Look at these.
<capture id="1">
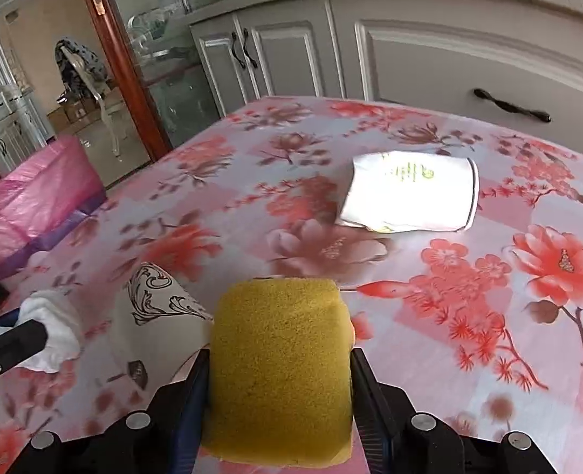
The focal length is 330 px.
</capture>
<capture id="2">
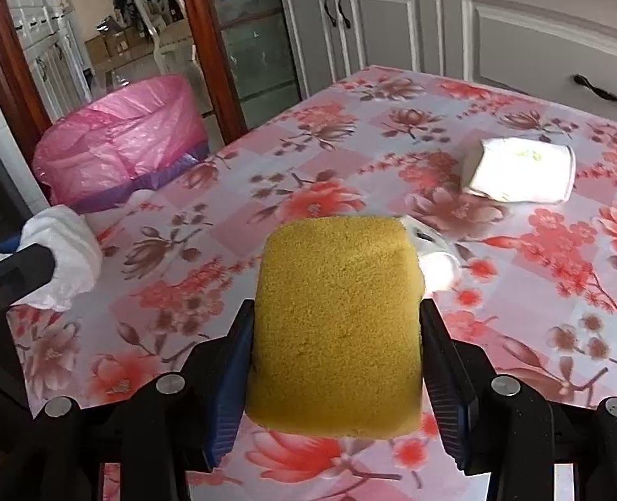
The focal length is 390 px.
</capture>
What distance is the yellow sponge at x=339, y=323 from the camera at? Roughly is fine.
Approx. 10 centimeters

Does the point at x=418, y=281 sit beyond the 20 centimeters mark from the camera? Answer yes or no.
No

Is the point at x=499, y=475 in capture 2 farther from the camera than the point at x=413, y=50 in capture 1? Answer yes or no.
No

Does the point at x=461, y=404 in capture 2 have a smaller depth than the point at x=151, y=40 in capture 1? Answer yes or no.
Yes

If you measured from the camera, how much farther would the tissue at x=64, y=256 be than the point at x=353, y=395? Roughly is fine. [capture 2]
Approx. 7 centimeters

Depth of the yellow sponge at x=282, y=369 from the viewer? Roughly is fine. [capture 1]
Approx. 10 centimeters

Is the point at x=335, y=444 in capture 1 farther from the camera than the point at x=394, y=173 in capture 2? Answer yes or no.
No

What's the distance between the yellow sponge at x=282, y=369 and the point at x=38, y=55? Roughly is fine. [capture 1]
Approx. 592 centimeters

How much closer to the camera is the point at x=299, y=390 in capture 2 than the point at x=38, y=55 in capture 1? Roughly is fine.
335 centimeters

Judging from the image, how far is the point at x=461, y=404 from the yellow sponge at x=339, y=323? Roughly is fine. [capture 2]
Approx. 4 centimeters

